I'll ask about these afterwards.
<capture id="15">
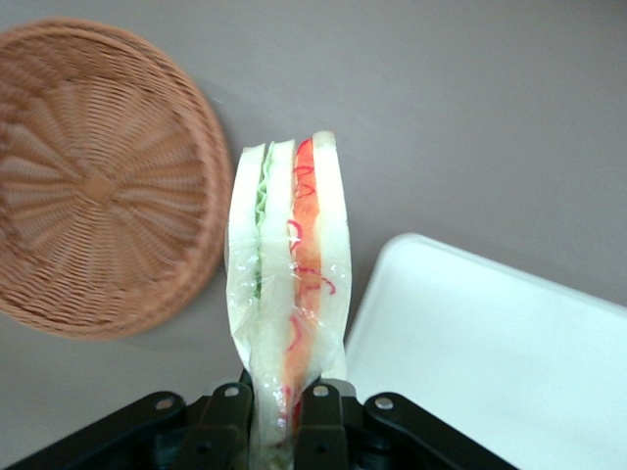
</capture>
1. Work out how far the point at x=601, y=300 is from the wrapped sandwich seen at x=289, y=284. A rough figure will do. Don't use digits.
sixteen inches
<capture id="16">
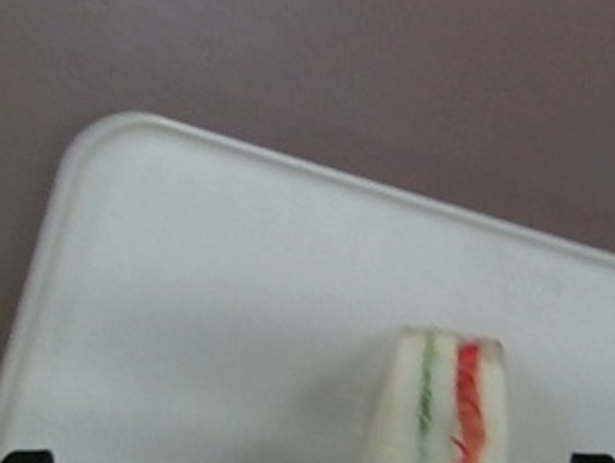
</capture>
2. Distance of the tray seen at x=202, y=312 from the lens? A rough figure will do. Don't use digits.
sixteen inches
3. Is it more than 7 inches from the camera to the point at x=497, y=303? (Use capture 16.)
yes
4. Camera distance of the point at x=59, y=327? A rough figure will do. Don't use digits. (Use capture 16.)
sixteen inches
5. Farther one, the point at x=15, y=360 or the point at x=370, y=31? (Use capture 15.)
the point at x=15, y=360
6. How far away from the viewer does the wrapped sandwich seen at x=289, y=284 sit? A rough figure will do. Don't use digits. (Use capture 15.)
six inches
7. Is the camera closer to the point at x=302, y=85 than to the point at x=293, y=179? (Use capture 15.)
no
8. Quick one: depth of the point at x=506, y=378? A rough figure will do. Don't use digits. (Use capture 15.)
sixteen inches
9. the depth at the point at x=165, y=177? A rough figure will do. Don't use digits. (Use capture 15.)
fifteen inches
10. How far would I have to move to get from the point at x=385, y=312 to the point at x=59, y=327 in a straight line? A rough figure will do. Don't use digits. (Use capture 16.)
six inches
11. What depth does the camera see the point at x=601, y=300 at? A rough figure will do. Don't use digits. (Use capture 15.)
sixteen inches
